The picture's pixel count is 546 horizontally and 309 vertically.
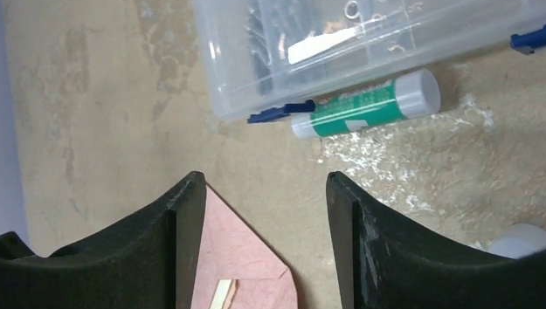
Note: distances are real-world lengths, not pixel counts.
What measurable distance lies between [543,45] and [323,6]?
82mm

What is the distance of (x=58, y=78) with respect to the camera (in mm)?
511

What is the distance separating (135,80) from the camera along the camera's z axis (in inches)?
14.11

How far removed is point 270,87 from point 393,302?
0.381 feet

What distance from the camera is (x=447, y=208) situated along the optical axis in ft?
0.56

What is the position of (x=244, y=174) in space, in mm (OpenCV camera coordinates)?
(-20, 13, 265)

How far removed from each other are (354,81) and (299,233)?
0.373ft

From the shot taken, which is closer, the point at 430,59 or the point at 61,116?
the point at 430,59

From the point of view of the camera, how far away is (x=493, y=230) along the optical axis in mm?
160

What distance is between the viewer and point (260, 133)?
250mm

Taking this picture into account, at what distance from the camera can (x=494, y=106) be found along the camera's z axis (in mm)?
153

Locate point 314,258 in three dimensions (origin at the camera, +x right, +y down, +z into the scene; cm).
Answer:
(2.5, 6.3, 23.1)

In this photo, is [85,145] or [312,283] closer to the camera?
[312,283]

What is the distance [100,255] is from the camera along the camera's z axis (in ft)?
0.25

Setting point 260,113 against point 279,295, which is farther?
point 279,295

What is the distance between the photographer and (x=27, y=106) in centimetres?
63.5

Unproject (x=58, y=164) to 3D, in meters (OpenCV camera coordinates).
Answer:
(-0.316, 0.015, 0.552)

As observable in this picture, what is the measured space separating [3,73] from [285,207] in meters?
0.75

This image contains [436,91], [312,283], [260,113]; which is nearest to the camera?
[436,91]

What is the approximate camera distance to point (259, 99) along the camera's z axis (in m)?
0.19

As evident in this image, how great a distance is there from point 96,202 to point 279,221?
1.010 feet

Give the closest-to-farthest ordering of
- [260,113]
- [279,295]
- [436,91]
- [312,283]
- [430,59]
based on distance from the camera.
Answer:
[430,59], [436,91], [260,113], [312,283], [279,295]

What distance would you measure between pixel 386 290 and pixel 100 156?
1.347 feet
